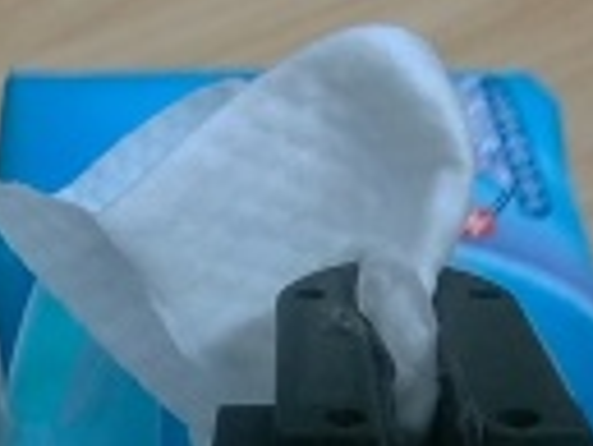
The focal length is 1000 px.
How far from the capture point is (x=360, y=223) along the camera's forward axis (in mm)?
117

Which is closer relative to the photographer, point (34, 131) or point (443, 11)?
point (34, 131)

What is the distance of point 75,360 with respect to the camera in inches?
5.95

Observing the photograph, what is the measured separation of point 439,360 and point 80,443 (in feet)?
0.23

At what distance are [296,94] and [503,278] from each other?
0.220ft

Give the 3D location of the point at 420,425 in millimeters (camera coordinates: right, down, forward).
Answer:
(11, 19, 91)

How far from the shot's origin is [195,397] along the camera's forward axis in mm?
121

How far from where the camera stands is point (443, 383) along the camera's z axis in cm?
8.9

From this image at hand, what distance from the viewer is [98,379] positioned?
14.9 cm

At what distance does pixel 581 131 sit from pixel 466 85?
4.10 inches

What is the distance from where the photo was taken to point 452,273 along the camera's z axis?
4.45 inches

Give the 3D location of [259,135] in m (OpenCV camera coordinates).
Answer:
(-0.004, -0.010, 0.119)

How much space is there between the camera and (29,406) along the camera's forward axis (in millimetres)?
146

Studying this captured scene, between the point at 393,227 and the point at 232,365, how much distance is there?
0.03 meters

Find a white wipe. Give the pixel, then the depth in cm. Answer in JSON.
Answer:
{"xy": [287, 200], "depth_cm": 11.9}

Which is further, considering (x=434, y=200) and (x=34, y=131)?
(x=34, y=131)

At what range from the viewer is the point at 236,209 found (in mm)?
120

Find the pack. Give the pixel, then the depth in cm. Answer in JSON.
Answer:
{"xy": [563, 296], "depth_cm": 16.6}
